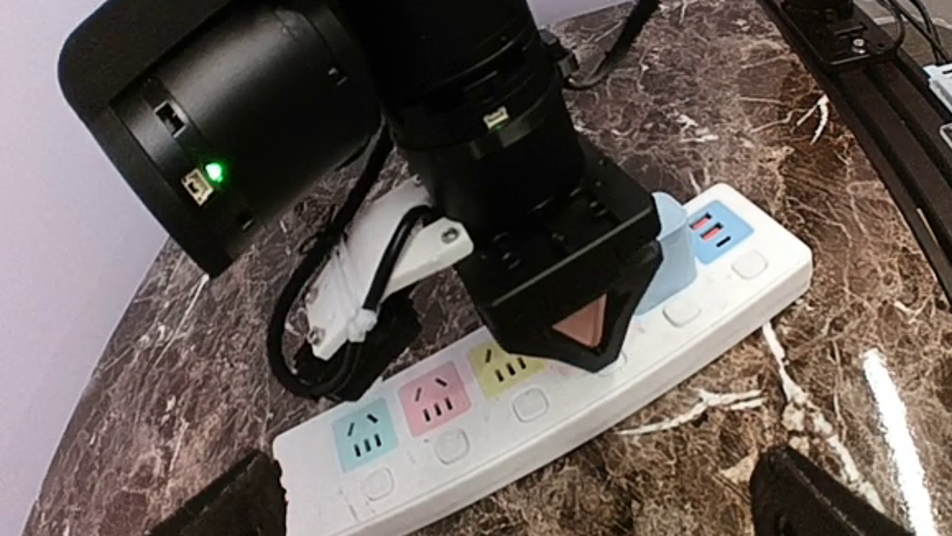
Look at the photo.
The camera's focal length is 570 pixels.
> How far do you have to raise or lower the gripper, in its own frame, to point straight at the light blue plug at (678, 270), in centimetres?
Move the gripper 5.2 cm down.
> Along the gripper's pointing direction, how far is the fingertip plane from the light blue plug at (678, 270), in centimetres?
15.8 cm forward.
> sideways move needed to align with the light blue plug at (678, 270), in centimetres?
Looks like 7.5 cm right.
